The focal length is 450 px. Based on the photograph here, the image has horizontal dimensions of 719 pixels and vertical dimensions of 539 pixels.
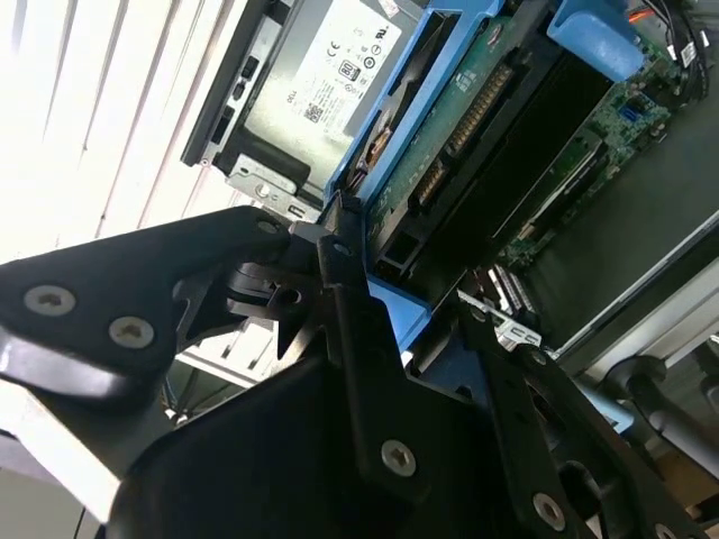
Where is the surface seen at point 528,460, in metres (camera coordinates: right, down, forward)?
(0.029, 0.033, 0.076)

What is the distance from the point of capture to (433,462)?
67mm

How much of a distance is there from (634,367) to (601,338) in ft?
1.028

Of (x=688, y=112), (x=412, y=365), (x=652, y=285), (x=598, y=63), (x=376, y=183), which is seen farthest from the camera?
(x=688, y=112)

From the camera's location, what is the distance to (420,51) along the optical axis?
18.2 centimetres

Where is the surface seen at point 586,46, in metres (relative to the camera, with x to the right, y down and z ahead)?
(0.049, -0.047, 0.094)

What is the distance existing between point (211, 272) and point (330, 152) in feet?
0.733

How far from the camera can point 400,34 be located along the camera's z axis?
263 millimetres

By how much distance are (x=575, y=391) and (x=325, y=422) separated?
0.073m

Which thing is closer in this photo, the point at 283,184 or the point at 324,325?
the point at 324,325

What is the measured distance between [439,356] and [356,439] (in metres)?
0.060

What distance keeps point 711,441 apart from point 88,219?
78.4 cm

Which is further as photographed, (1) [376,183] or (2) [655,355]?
(2) [655,355]

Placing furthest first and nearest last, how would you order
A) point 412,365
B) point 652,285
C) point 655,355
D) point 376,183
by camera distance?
point 655,355
point 652,285
point 376,183
point 412,365

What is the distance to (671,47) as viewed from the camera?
35.0 cm

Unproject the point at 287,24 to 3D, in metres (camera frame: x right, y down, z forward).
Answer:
(-0.041, -0.143, 0.260)

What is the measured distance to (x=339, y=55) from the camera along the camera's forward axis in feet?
0.884

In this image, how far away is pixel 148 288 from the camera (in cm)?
7.7

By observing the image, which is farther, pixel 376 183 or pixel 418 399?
pixel 376 183

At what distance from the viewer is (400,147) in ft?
0.484

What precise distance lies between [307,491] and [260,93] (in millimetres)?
268

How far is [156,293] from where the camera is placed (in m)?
0.077

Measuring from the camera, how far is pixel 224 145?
29.1 cm
